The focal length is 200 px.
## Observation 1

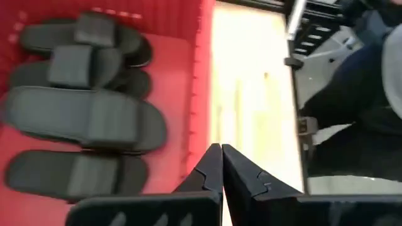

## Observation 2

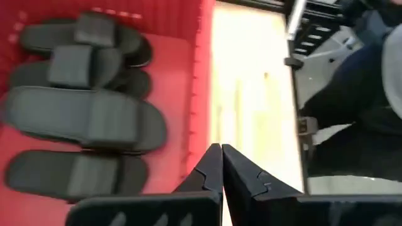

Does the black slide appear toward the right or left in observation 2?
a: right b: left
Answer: b
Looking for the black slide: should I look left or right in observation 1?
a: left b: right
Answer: a
